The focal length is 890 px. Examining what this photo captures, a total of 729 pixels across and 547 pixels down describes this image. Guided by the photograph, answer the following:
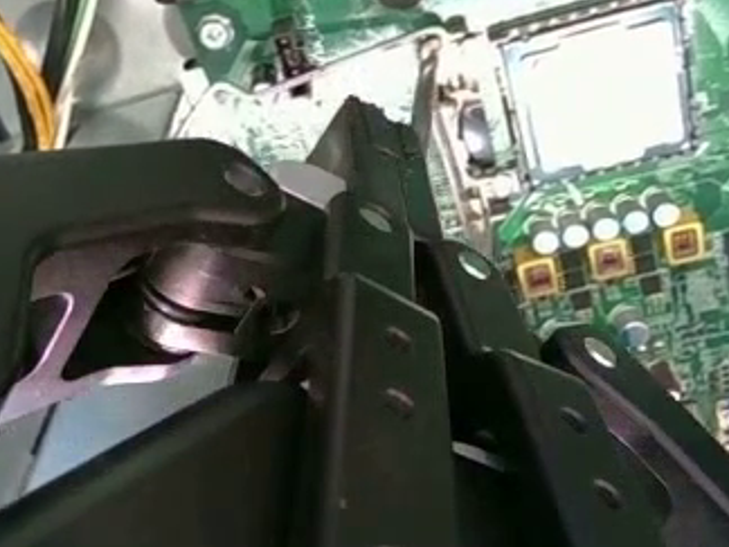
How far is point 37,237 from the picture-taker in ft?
0.281

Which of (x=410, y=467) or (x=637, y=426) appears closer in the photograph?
(x=410, y=467)

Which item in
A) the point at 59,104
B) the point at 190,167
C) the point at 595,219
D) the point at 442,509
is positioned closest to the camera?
the point at 442,509

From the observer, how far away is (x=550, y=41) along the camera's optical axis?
0.651 ft

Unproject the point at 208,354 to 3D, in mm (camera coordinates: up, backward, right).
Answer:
(-10, -115, -20)

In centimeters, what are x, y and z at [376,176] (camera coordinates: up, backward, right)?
(1.5, -13.9, 0.2)

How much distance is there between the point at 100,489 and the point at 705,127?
187 mm

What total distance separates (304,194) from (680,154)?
12.2 cm

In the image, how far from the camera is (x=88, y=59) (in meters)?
0.212

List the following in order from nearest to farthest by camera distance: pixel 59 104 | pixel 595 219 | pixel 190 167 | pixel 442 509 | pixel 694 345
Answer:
pixel 442 509
pixel 190 167
pixel 59 104
pixel 595 219
pixel 694 345

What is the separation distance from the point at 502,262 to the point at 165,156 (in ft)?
0.467

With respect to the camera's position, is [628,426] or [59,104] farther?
[59,104]

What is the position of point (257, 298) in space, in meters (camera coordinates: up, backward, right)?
(-0.003, -0.115, -0.014)

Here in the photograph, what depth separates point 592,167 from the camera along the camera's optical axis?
215 millimetres

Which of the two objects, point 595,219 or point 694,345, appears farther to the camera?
point 694,345

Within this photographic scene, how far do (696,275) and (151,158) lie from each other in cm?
17.6

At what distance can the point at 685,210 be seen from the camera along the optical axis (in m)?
0.227

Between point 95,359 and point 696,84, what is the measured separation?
0.161m

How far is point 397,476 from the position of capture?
7.6cm

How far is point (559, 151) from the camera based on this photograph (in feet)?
0.696

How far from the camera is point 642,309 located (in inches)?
9.75

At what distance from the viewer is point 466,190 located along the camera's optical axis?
8.77 inches

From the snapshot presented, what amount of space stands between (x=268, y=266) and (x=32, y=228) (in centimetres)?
3.4
